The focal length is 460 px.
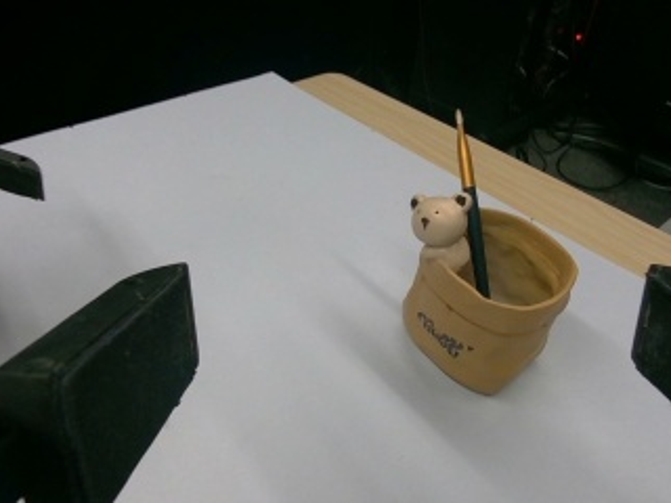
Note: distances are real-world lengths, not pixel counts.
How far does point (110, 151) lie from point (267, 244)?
0.715 feet

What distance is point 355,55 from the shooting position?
1.474 meters

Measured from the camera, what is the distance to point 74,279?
0.334m

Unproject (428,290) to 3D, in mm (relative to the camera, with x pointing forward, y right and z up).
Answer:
(238, 50, -20)

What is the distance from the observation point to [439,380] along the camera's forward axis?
260mm

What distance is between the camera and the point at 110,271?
33.8 cm

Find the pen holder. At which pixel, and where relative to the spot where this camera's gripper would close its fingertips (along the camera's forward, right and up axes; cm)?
(489, 315), offset (9.6, 5.3, -2.3)

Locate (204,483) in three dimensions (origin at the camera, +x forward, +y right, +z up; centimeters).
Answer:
(22.6, -6.3, -11.3)

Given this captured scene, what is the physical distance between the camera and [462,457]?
227 millimetres

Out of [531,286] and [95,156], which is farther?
[95,156]

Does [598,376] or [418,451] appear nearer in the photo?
[418,451]

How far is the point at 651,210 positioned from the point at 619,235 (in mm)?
1317

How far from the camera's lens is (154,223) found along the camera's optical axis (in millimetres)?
378

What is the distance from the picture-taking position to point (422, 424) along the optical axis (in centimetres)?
24.1

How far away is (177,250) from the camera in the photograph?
1.160ft

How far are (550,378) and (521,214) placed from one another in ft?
0.533

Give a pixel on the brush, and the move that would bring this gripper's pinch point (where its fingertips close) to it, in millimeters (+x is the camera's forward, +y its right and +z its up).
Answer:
(477, 233), offset (114, 53, 15)

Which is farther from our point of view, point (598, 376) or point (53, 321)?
point (53, 321)

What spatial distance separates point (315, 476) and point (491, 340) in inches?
4.31
